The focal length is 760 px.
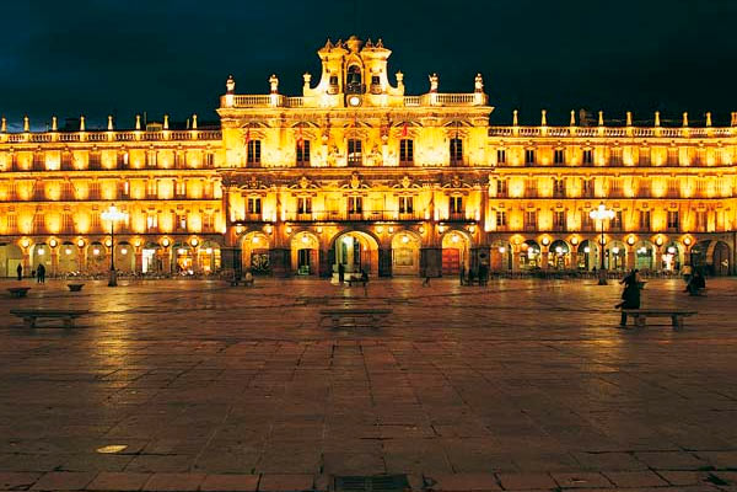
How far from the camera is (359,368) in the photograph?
45.5ft

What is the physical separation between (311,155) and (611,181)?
29.6 meters

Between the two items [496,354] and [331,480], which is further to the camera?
[496,354]

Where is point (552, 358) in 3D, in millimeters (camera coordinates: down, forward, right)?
(2244, 15258, 3666)

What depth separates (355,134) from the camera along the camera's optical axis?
228ft

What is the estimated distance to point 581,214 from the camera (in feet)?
246

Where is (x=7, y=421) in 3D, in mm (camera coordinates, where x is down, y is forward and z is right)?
(2188, 9555, -4507)

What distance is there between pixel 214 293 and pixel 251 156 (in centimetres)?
3010

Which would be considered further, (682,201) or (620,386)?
(682,201)

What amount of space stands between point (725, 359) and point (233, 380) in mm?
9430

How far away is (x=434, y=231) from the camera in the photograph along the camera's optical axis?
68.8 m

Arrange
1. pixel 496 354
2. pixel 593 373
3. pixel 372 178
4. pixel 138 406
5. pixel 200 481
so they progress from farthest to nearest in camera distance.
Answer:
pixel 372 178 > pixel 496 354 > pixel 593 373 > pixel 138 406 > pixel 200 481

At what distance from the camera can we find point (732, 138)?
75812mm

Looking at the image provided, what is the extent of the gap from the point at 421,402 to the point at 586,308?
806 inches

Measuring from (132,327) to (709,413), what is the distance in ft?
54.3

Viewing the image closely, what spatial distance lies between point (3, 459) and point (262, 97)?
6456 centimetres

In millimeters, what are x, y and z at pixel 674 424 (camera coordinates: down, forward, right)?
(2194, 9383, 3762)

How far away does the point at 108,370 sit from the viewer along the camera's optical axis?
1376 cm

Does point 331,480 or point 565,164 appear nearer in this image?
point 331,480

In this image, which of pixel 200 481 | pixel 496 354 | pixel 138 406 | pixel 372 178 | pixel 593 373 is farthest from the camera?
pixel 372 178

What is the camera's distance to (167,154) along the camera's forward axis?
7525 centimetres

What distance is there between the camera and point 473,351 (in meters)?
16.5

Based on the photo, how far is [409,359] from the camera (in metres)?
15.1
